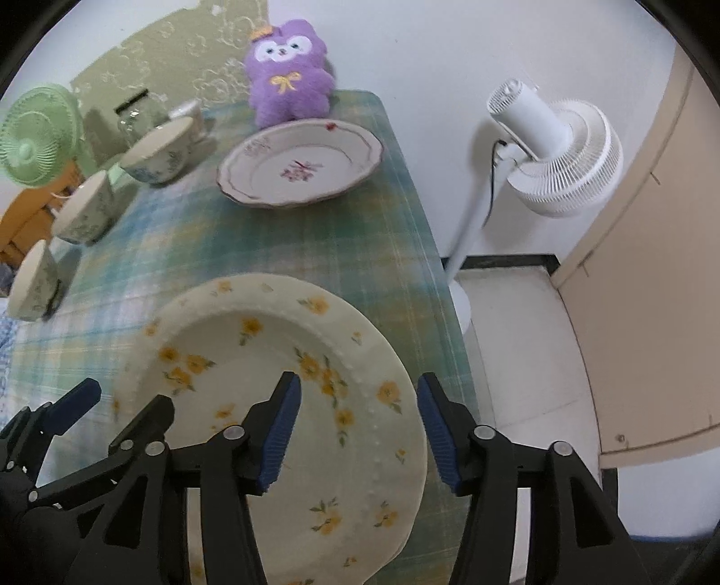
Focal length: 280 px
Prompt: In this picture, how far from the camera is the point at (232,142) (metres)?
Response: 0.338m

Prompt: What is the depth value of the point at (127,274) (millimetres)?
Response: 228mm

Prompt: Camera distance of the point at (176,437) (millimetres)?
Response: 140mm

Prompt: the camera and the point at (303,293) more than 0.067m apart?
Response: yes

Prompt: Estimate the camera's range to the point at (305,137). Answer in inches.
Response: 11.6in

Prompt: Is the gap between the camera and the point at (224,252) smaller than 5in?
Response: no

